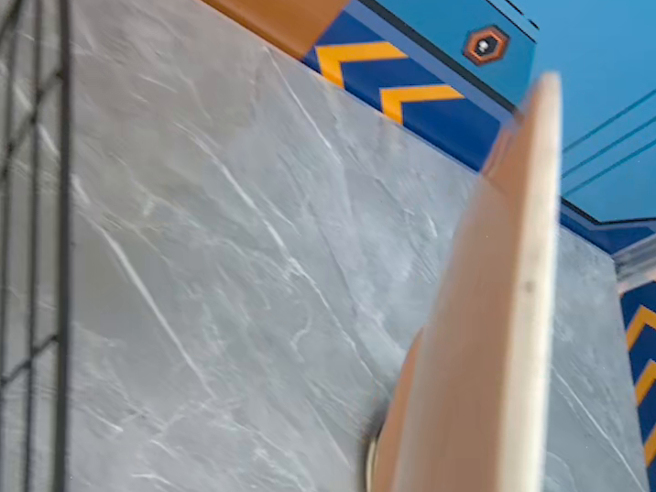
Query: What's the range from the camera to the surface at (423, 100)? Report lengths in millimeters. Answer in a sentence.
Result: Measured from the camera, the surface at (423, 100) is 699 mm away.
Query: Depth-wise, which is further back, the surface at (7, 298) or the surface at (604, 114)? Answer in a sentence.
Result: Ranking the surface at (7, 298) and the surface at (604, 114) by depth, the farther comes out as the surface at (604, 114).
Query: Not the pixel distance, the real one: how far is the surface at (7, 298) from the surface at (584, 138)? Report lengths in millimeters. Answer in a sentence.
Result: Going straight from the surface at (7, 298) to the surface at (584, 138) covers 627 mm.
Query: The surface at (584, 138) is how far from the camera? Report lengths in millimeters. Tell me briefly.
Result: The depth of the surface at (584, 138) is 738 mm.
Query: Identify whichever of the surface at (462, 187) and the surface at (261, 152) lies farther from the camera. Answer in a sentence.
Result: Between the surface at (462, 187) and the surface at (261, 152), the more distant from the lens is the surface at (462, 187).
